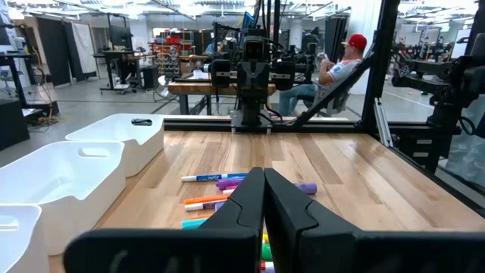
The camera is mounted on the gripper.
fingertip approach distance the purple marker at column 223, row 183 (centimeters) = 30.3
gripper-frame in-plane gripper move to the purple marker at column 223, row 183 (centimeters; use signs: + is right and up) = -5.0, -17.7
